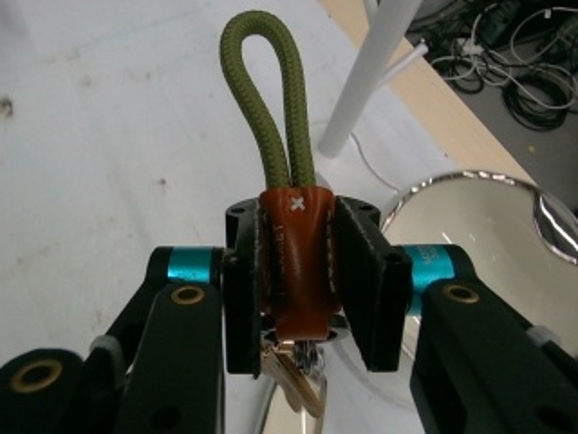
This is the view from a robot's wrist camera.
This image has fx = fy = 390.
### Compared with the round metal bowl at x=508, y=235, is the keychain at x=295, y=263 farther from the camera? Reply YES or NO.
NO

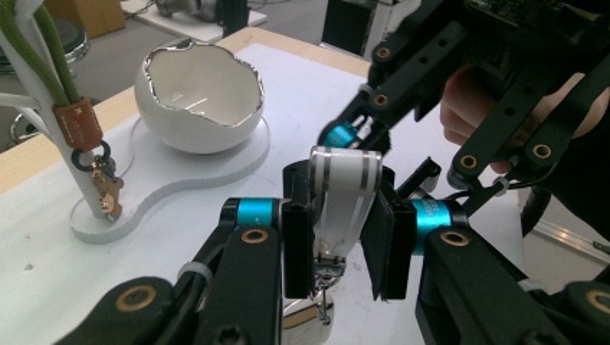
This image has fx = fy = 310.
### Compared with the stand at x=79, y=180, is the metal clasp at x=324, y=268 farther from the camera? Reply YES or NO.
NO

